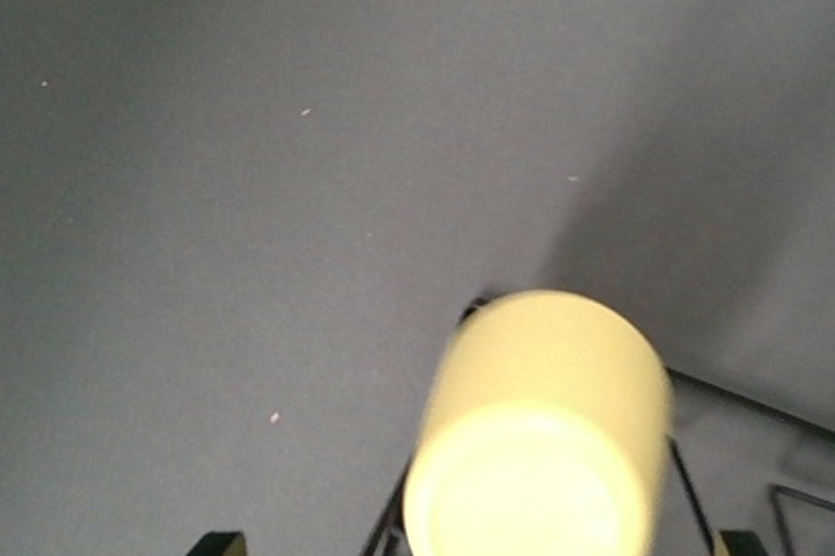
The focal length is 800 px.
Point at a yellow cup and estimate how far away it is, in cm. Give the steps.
Location: (534, 491)
Endpoints: (421, 435), (660, 494)
Size in the image = √((660 - 421)² + (494 - 435)²) = 246 px
True size ≈ 5.8 cm
Depth = focal length · true size / size in the image = 800 · 5.8 / 246 = 18.9 cm
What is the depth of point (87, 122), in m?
0.330
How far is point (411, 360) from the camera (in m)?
0.338
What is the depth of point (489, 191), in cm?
32.5
